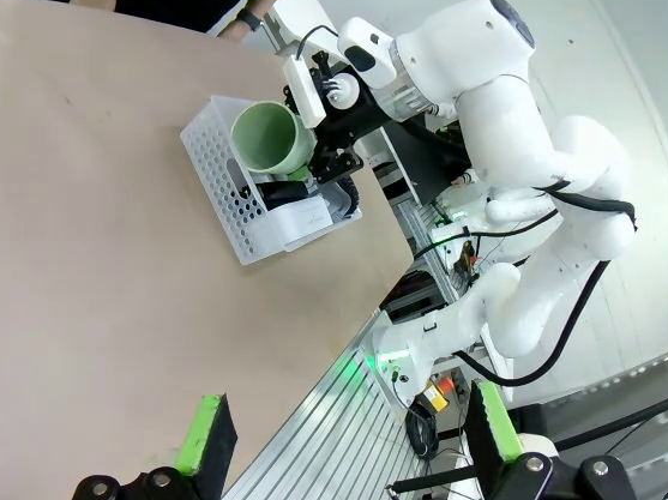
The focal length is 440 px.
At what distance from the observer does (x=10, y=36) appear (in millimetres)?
333

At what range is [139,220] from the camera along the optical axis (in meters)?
0.422

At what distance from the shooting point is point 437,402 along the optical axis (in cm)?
109.0

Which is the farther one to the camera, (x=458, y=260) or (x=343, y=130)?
(x=458, y=260)

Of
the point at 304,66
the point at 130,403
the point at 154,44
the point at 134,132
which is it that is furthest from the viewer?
the point at 154,44

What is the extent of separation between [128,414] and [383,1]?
3.121 m

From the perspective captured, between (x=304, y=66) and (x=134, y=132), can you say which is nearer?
(x=304, y=66)

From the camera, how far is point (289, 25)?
3.772 feet

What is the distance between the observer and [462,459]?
101.5 centimetres

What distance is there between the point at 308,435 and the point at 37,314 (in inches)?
21.71

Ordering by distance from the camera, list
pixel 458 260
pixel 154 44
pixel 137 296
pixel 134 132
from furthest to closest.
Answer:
pixel 458 260 → pixel 154 44 → pixel 134 132 → pixel 137 296

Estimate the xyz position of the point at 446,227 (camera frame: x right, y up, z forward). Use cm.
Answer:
(55.9, 11.5, 210.8)

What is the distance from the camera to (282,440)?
661 millimetres

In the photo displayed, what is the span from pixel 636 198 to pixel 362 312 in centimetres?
271.5

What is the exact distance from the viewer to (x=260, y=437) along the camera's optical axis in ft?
1.453

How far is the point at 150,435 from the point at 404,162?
1616mm

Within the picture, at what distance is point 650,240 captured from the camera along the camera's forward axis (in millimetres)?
2517

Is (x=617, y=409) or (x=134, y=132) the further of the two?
(x=617, y=409)

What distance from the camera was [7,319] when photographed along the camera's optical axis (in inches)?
10.31

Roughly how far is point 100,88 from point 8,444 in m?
0.393

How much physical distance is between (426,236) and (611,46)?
1971 millimetres

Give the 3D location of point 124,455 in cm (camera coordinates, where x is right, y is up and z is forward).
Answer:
(-17.2, -16.8, 30.0)

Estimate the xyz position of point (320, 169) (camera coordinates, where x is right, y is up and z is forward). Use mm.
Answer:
(-16, 102, 544)
